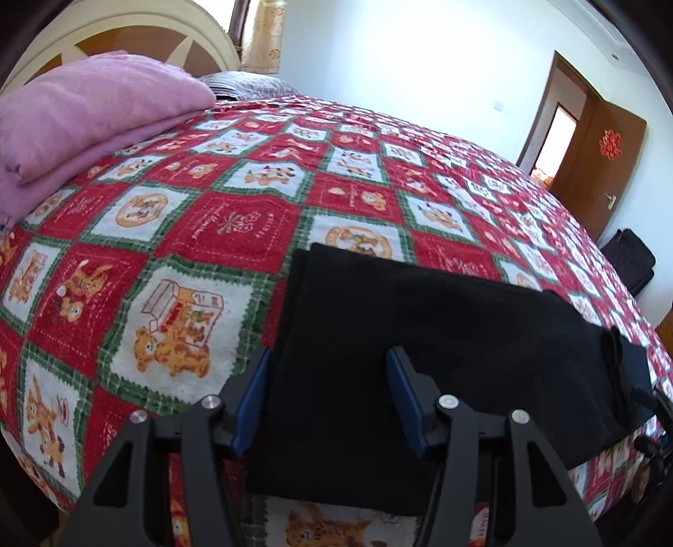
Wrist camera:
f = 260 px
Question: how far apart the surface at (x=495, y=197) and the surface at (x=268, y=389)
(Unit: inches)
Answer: 23

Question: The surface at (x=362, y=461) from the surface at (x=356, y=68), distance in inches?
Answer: 89

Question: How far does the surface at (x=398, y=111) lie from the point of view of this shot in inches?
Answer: 67

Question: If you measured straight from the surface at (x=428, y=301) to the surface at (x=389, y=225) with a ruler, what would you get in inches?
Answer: 4

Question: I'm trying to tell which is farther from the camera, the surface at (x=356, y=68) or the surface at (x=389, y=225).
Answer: surface at (x=356, y=68)

